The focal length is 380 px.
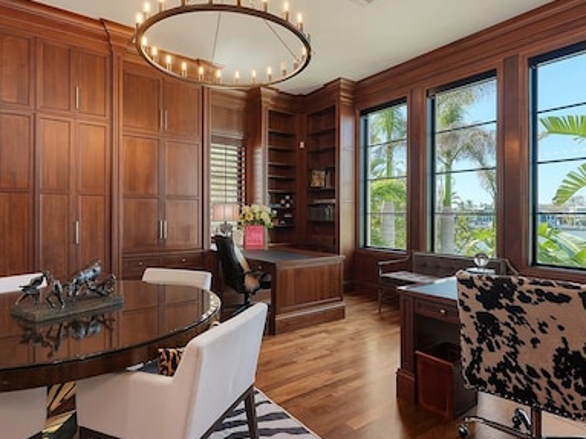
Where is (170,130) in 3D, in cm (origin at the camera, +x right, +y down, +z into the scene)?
(-147, -107, 447)

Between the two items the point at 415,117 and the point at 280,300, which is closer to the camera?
the point at 280,300

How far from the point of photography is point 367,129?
5934 millimetres

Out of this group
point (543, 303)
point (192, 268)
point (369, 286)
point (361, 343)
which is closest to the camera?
point (543, 303)

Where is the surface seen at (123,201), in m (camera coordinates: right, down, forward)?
(-1.87, -0.20, 4.11)

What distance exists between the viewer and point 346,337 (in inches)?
151

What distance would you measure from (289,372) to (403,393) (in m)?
0.87

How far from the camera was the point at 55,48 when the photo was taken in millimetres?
3659

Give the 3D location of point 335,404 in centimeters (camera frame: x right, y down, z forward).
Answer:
(28, 121, 252)

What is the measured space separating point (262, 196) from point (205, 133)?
150cm

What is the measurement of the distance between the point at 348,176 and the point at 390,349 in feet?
9.93

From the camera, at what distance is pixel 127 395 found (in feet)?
4.58

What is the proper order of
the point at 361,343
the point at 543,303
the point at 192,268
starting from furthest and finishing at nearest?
1. the point at 192,268
2. the point at 361,343
3. the point at 543,303

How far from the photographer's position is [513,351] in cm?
179

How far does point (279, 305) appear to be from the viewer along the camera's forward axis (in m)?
3.98

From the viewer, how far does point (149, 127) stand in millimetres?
4302

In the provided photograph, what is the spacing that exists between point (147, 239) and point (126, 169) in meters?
0.82

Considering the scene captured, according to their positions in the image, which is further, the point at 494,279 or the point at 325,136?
the point at 325,136

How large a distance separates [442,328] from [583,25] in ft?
10.1

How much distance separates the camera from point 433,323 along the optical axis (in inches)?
103

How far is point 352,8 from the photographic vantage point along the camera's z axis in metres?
3.52

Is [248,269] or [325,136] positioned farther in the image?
[325,136]

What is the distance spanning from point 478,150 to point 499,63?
953mm
